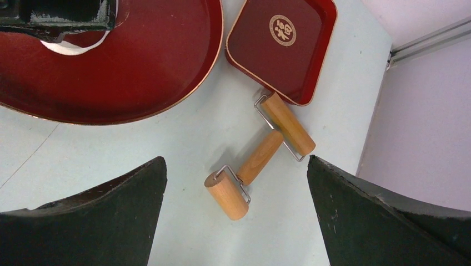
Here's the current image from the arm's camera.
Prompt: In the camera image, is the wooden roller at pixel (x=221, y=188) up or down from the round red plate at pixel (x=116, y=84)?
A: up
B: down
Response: B

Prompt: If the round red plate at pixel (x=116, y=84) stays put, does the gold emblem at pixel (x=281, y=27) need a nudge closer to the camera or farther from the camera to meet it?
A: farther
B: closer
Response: B

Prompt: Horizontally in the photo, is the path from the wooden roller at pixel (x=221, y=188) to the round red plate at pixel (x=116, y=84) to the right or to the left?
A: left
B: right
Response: A

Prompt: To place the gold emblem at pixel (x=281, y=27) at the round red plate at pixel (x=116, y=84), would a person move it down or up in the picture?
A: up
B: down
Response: B

